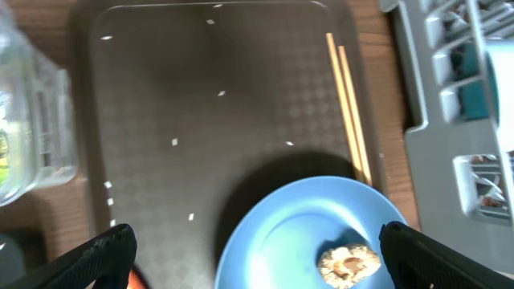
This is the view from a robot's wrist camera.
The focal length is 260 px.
What distance along the pointing axis separates the jaws from the black tray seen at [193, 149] in inches? Tell me briefly.
Something like 6.4 inches.
Left or right of the claw is the black tray? Tell me briefly.
Left for the black tray.
Is the blue plate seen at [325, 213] still farther away than 2 inches along the line the tool tip is pointing? (yes/no)
Yes
Relative to my fingertips, how far to the side is the blue plate in inches? Tell me briefly.
Best guess: 2.8 inches to the right.
